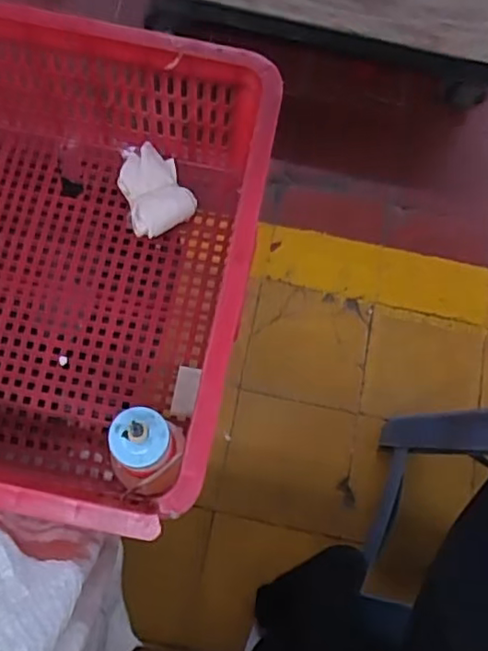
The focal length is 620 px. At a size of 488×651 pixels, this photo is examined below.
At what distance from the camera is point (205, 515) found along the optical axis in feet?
3.160

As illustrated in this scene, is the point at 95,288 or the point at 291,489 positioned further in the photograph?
the point at 291,489

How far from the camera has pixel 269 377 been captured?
3.418 feet

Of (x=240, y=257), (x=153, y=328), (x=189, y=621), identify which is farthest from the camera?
(x=189, y=621)

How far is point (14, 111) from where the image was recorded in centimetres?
68.9

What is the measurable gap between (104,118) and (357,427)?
2.076 feet

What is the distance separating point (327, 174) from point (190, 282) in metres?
0.590

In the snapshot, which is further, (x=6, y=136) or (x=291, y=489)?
(x=291, y=489)

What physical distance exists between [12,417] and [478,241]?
88.4 cm

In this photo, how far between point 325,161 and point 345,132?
77mm

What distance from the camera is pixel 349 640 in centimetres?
76.5

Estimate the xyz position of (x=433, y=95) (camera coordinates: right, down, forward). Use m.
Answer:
(0.353, -0.431, 1.180)

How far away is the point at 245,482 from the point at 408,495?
25.5cm

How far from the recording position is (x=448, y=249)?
1.149m

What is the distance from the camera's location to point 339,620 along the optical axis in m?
0.790

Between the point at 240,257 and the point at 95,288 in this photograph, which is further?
the point at 95,288

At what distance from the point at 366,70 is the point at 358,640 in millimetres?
942

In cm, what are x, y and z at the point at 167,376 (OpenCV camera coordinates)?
(-8.2, 5.4, 65.5)

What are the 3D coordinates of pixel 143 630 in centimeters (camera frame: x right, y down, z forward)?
(-14.5, 43.6, 88.3)

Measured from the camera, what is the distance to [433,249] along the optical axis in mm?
1147

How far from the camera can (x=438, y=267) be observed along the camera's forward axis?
1.127 meters

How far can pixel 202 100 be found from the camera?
2.030 feet

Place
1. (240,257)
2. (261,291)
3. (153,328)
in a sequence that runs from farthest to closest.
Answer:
1. (261,291)
2. (153,328)
3. (240,257)
